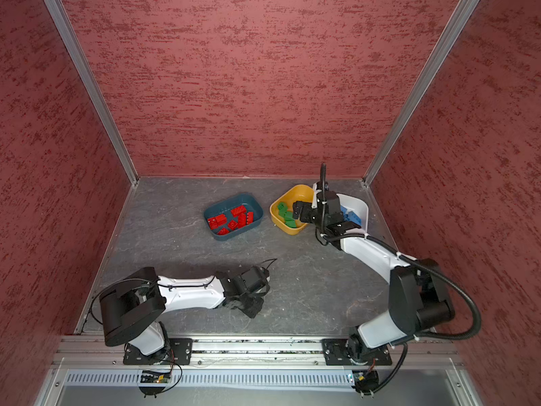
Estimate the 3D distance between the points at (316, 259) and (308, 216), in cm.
23.6
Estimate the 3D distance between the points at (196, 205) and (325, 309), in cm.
67.3
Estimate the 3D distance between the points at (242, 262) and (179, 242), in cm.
27.4
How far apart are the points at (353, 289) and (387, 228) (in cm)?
39.6
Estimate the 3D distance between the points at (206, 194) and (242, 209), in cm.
20.9
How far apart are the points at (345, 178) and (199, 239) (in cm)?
80.4
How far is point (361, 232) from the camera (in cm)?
62.1
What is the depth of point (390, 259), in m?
0.51
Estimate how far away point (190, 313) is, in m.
0.84
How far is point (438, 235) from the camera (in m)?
0.83
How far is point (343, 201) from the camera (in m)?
1.08
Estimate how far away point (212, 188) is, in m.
1.20
